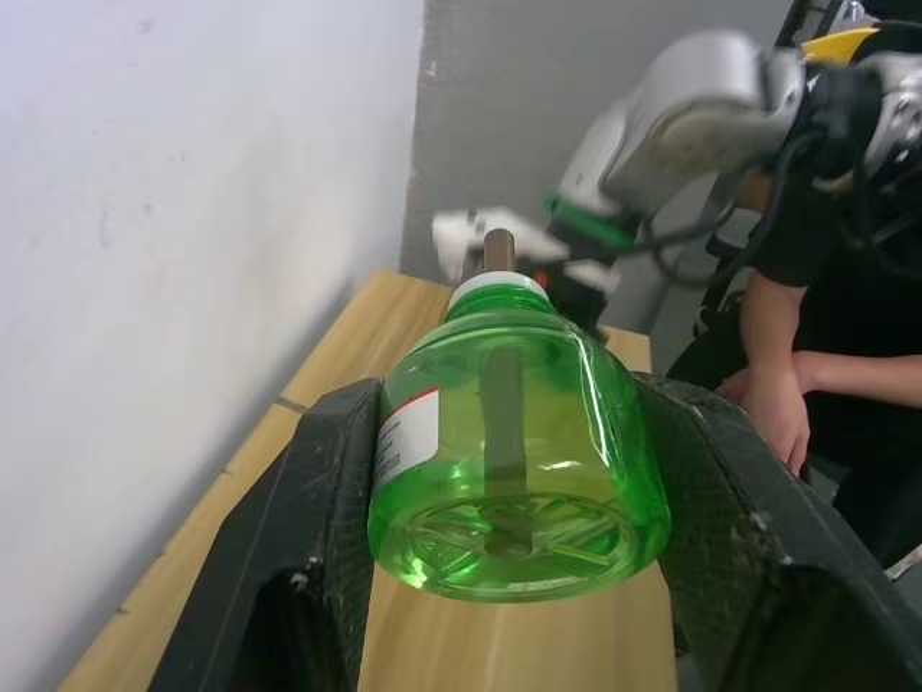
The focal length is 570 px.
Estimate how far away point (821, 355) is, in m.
0.80
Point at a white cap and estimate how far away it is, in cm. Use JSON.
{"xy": [491, 277], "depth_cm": 11.2}
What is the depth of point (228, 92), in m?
0.30
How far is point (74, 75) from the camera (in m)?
0.20
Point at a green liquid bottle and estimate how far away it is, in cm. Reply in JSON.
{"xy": [516, 490], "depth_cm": 6.8}
